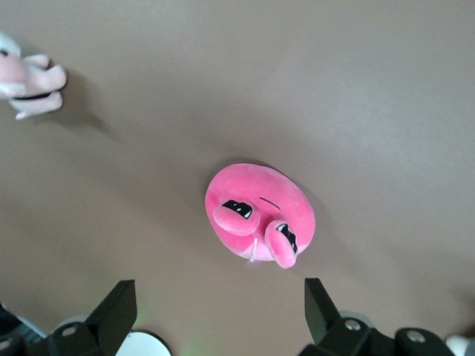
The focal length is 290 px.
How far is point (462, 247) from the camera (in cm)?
47.4
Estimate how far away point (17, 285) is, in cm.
75.9
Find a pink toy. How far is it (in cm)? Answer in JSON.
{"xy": [261, 215], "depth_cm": 40.1}
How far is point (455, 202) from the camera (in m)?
0.46
